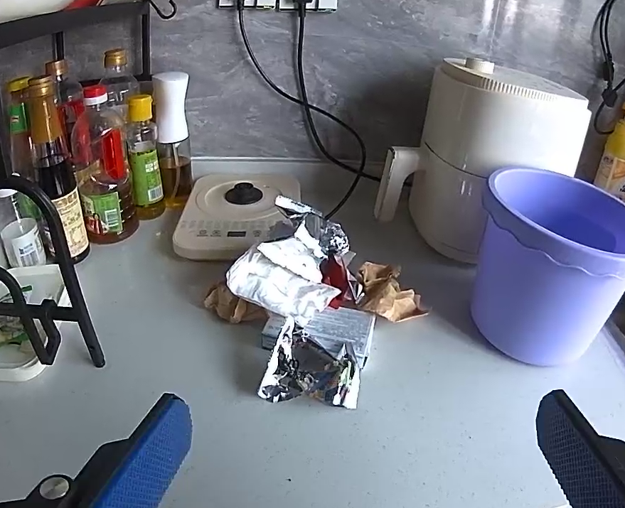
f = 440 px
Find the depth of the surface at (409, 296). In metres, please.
0.464 m
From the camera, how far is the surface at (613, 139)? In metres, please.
0.653 m
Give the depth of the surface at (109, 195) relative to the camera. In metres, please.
0.547 m
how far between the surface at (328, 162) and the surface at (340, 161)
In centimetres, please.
2.1 cm
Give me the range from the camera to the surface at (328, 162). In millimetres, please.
733 mm
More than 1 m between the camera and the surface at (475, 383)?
no
